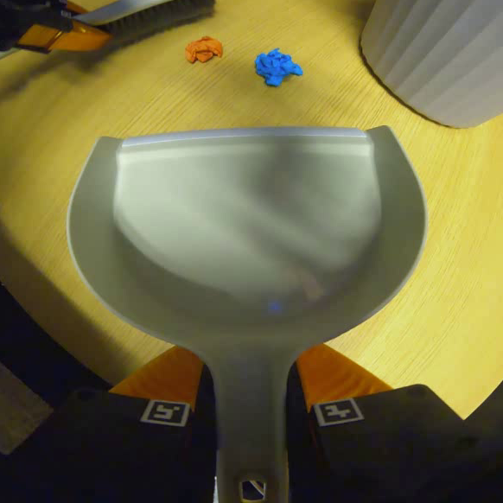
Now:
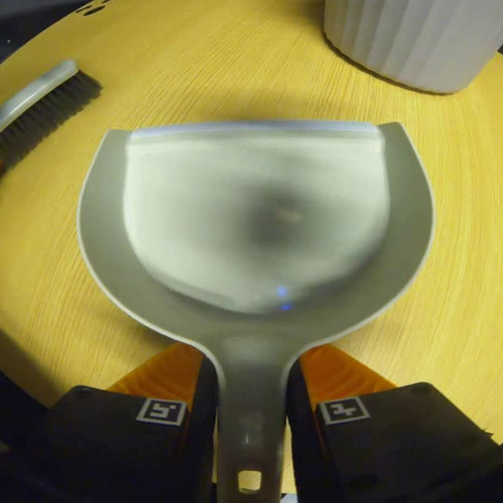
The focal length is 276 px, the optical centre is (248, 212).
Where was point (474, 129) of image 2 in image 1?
[470, 171]
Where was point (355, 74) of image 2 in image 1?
[371, 86]
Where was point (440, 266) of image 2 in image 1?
hidden
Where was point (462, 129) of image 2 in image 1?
[456, 167]
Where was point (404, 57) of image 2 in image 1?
[423, 82]
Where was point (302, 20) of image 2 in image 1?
[347, 19]
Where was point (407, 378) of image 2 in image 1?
hidden
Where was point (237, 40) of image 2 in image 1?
[275, 24]
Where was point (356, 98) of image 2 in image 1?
[361, 108]
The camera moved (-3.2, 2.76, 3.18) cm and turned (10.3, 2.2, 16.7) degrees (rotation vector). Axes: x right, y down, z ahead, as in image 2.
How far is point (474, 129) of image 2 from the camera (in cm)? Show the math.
In image 1: (470, 171)
Lens distortion: too large to triangulate
Estimated depth ≈ 20.5 cm
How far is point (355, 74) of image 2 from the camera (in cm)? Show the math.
In image 1: (371, 86)
Lens distortion: too large to triangulate
Estimated depth ≈ 23.6 cm
